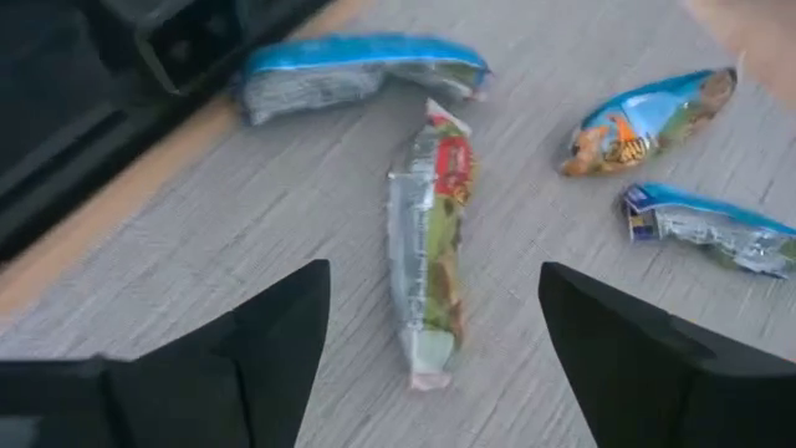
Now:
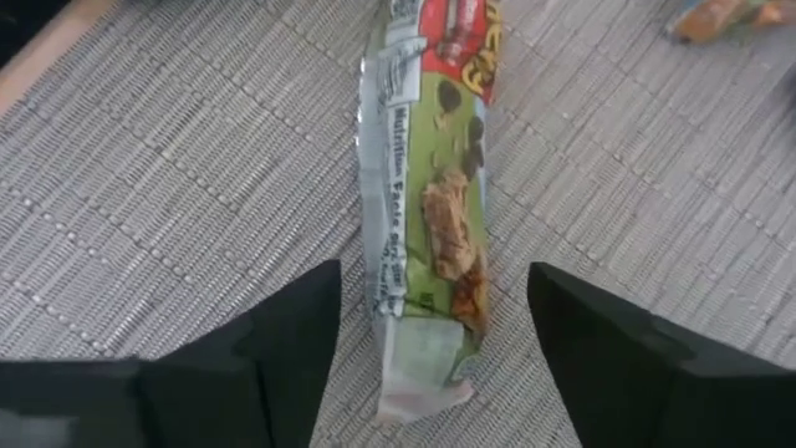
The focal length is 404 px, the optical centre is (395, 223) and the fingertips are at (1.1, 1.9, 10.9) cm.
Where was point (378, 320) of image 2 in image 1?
[405, 331]
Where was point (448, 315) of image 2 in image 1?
[446, 329]
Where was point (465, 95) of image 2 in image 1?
[456, 205]
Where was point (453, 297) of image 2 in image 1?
[449, 319]
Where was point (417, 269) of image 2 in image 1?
[431, 303]
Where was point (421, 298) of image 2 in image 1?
[432, 319]
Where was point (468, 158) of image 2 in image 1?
[454, 239]
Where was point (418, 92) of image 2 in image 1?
[432, 204]
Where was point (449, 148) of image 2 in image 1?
[448, 235]
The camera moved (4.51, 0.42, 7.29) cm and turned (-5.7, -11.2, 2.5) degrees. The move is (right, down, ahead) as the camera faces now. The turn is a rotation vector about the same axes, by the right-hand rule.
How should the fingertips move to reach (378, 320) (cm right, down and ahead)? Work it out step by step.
Match in image 1: (405, 331)
Lens distortion: small
Corrected for the turn = (405, 331) rotated by (5.7, 11.2, -2.5) degrees = (488, 289)
Disparity in x = 488 - 378 = 110 px
Pixels from centre = 488 - 395 = 93 px
Depth = (focal length * move right - pixels from centre * move ahead) / disparity = (404 * 4.51 - 93 * 7.29) / 110 = (1822.04 - 677.97) / 110 = 1144.07 / 110 = 10.4 cm
Right of the camera = (x - centre x) * depth / focal length = (378 - 395) * 10.4 / 404 = -0.4 cm
Down from the camera = (y - centre y) * depth / focal length = (320 - 223) * 10.4 / 404 = 2.5 cm
Offset = (right, down, depth) - fingertips = (-0.4, 2.5, 10.4) - (1.1, 1.9, 10.9) = (-1.5, 0.6, -0.5) cm
Between the fingers? yes
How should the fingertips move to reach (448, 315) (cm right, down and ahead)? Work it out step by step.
Match in image 1: (446, 329)
Lens distortion: small
Corrected for the turn = (446, 329) rotated by (5.7, 11.2, -2.5) degrees = (531, 287)
Disparity in x = 531 - 448 = 83 px
Pixels from centre = 531 - 395 = 136 px
Depth = (focal length * move right - pixels from centre * move ahead) / disparity = (404 * 4.51 - 136 * 7.29) / 83 = (1822.04 - 991.44) / 83 = 830.6 / 83 = 10.0 cm
Right of the camera = (x - centre x) * depth / focal length = (448 - 395) * 10.0 / 404 = 1.3 cm
Down from the camera = (y - centre y) * depth / focal length = (315 - 223) * 10.0 / 404 = 2.3 cm
Offset = (right, down, depth) - fingertips = (1.3, 2.3, 10.0) - (1.1, 1.9, 10.9) = (0.2, 0.4, -0.9) cm
Between the fingers? yes
